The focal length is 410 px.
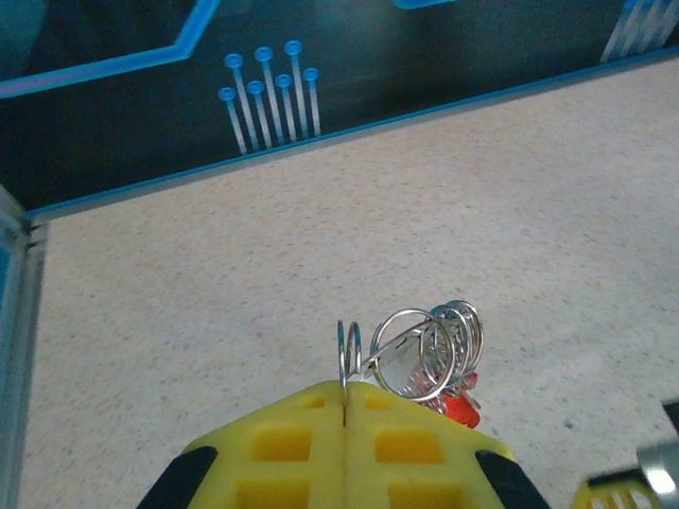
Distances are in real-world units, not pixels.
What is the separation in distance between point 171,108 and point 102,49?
0.094 metres

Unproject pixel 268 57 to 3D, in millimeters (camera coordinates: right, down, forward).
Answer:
(-85, -238, 499)

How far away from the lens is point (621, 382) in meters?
0.369

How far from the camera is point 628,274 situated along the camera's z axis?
43.5 centimetres

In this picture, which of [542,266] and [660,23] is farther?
[660,23]

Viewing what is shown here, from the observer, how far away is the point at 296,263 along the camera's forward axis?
46.4cm

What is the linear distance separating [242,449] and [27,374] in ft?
1.486

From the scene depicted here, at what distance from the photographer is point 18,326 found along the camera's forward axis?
431mm

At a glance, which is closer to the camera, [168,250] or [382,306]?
[382,306]

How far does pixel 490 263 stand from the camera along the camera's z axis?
452 millimetres

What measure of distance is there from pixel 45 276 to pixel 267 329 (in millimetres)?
275

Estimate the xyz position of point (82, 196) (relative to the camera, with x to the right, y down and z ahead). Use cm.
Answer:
(-35.1, -7.8, 55.9)

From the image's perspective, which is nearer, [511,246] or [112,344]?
[112,344]

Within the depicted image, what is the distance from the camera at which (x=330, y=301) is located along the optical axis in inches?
17.05

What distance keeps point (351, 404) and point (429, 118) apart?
594 millimetres

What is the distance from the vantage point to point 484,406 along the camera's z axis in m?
0.363

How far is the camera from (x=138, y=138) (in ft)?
1.714
